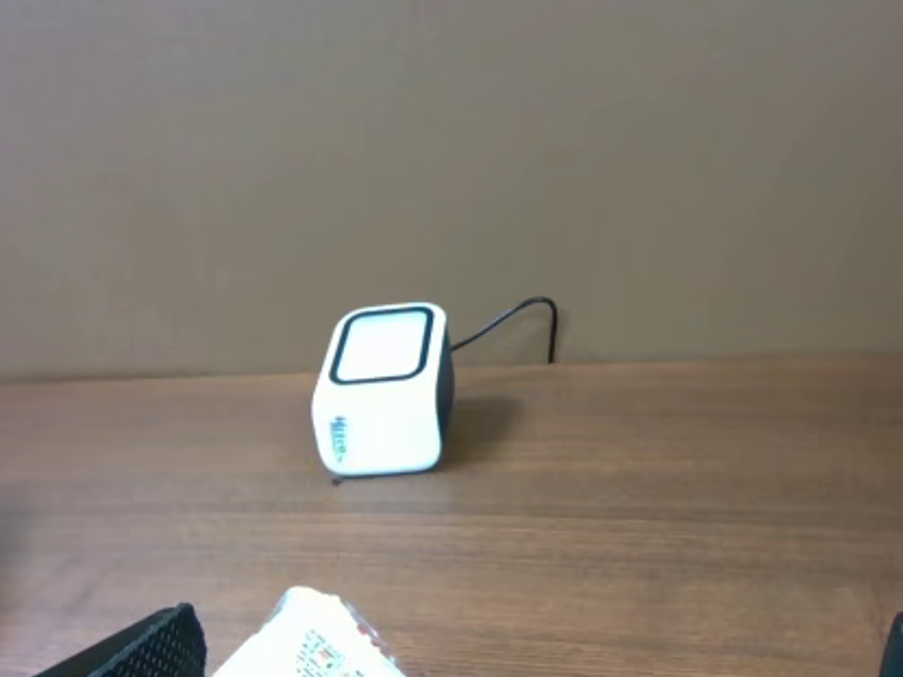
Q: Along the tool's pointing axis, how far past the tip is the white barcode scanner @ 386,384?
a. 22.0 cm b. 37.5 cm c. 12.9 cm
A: b.
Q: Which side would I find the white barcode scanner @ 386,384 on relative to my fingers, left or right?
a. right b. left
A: b.
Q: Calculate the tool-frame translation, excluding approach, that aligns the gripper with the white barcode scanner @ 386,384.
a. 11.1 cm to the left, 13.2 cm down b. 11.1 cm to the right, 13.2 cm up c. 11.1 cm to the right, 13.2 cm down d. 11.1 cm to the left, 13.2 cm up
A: a.
